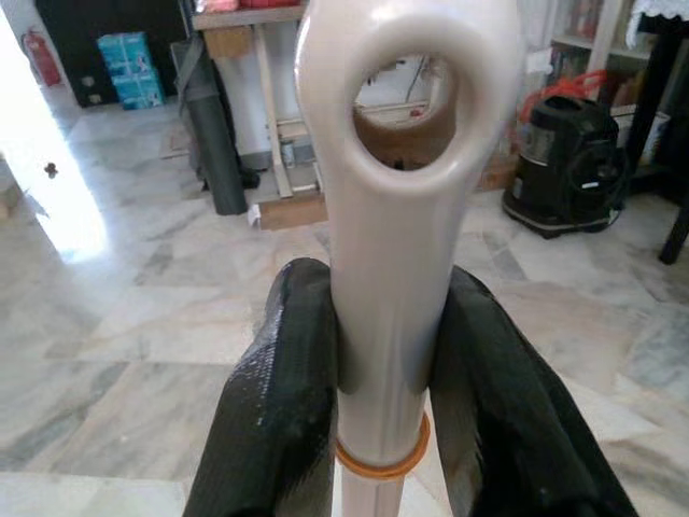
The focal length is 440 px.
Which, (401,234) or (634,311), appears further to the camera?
(634,311)

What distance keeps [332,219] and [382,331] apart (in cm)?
2.2

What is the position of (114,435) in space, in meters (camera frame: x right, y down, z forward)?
(-0.520, 0.388, 0.954)

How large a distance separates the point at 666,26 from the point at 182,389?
1623 millimetres

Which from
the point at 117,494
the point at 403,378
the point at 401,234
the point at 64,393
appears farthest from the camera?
the point at 64,393

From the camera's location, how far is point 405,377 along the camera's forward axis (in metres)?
0.09

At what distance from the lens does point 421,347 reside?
0.08 meters

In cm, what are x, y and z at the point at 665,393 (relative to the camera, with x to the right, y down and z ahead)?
(68.1, 29.4, 95.6)

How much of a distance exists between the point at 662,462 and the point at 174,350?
1.11 meters

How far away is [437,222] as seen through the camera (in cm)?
6.4

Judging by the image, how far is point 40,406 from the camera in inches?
40.47

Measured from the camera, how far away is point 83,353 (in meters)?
1.16

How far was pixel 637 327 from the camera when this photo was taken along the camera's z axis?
3.662 feet

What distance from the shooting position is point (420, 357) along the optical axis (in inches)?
3.27

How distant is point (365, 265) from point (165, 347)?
1222 mm

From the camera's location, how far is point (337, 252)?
0.07 m

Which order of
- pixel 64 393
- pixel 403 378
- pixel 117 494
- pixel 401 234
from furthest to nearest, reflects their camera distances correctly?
pixel 64 393, pixel 117 494, pixel 403 378, pixel 401 234

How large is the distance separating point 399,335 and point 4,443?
4.038 feet

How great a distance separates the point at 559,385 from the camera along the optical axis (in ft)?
0.23

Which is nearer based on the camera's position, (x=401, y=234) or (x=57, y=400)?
(x=401, y=234)

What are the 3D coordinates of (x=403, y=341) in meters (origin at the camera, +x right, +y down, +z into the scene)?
(0.009, 0.015, 0.078)

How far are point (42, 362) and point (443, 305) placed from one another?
53.96 inches

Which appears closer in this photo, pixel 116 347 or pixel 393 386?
pixel 393 386
